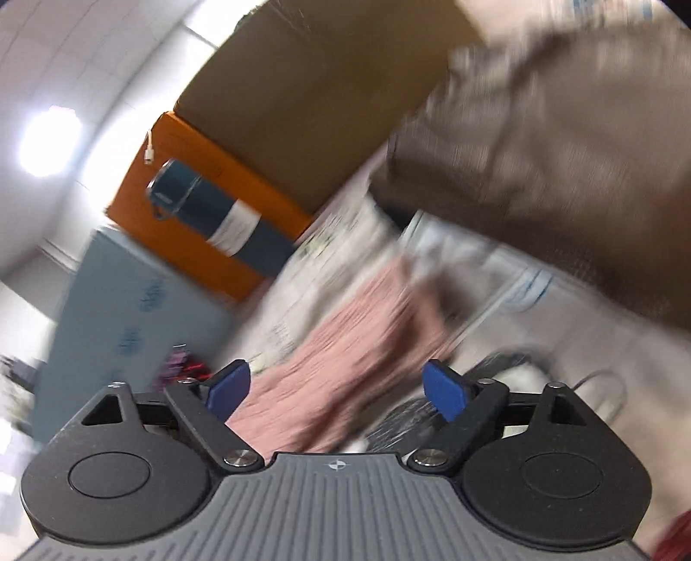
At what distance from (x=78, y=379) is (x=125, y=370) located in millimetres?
96

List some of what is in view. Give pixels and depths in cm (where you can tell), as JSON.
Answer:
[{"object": "dark blue bottle", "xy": [216, 220], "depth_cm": 37.0}, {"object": "brown garment", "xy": [562, 151]}, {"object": "cardboard sheet", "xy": [324, 95], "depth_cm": 38.3}]

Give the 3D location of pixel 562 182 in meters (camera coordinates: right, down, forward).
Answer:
(0.086, -0.040, 0.096)

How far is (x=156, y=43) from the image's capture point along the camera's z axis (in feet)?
8.242

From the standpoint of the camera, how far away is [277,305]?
0.385m

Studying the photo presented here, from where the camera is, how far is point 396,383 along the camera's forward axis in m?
0.184

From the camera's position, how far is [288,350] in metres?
0.283

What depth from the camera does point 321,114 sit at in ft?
1.306

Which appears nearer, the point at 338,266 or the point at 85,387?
the point at 338,266

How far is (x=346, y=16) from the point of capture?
0.316 m

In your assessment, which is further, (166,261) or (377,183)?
(166,261)

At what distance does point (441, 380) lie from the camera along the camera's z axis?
10.8cm

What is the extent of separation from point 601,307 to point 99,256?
537 mm

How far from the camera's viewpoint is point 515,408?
7.7 cm

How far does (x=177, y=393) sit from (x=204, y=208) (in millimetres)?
326

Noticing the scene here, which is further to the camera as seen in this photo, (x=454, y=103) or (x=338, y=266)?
(x=338, y=266)

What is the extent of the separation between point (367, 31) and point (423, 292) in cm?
37.4

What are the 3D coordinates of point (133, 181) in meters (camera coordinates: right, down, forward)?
(-0.287, -0.149, 0.373)
